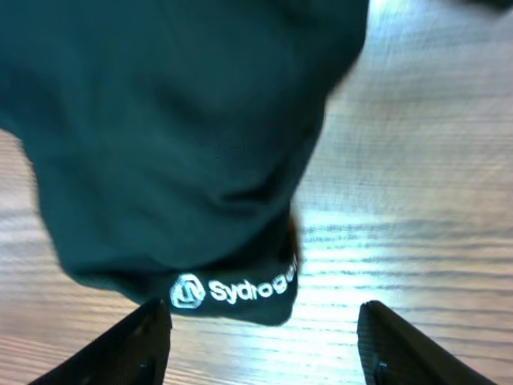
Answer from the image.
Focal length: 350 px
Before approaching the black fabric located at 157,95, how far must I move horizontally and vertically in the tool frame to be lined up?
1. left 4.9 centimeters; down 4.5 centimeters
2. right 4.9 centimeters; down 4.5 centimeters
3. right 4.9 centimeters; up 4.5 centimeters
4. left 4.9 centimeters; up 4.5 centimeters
4
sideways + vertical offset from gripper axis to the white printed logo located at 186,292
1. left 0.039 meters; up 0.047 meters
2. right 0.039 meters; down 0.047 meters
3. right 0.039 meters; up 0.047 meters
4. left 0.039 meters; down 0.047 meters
4
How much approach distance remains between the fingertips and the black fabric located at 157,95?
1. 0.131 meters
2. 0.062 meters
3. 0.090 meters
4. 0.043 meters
3
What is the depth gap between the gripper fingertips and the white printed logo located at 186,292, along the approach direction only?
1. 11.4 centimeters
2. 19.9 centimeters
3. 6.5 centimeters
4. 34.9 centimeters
3
